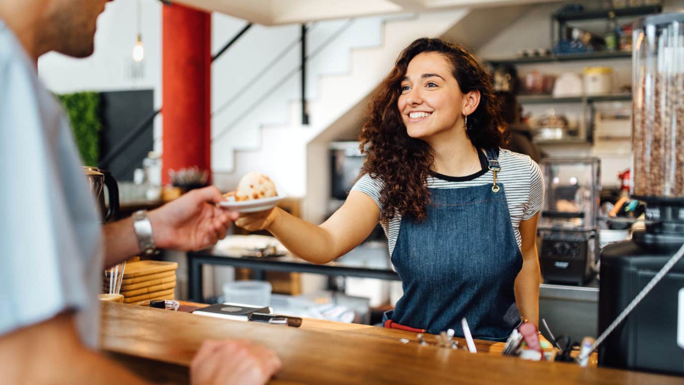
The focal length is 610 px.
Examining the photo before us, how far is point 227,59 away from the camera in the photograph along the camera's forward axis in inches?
258

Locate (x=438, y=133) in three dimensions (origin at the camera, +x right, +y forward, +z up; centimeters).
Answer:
(31, 195, 19)

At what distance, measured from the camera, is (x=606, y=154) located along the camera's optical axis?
19.3 ft

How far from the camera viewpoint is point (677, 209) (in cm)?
106

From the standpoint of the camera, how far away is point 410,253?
1.84m

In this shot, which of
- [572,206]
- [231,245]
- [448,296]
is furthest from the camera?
[231,245]

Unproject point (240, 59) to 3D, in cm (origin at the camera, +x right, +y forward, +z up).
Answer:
(-107, 646, 141)

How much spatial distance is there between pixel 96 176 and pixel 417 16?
4.04 m

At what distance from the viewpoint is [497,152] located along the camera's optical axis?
1972mm

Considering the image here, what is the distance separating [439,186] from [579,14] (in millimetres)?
4507

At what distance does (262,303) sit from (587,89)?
3.93 m

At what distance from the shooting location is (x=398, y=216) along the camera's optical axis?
1867mm

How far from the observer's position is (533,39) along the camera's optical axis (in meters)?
6.24

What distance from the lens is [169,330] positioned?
1221 millimetres

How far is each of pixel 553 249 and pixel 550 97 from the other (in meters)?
3.20

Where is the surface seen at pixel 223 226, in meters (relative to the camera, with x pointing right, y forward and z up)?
(-0.24, 1.22, -0.07)

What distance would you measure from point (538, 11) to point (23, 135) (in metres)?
6.30

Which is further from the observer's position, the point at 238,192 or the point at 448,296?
the point at 448,296

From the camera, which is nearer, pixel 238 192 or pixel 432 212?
pixel 238 192

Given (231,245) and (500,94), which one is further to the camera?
(231,245)

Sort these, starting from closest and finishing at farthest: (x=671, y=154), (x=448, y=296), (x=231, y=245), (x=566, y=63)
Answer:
1. (x=671, y=154)
2. (x=448, y=296)
3. (x=231, y=245)
4. (x=566, y=63)

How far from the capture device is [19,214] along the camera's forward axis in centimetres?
60

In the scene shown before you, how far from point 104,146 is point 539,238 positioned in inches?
293
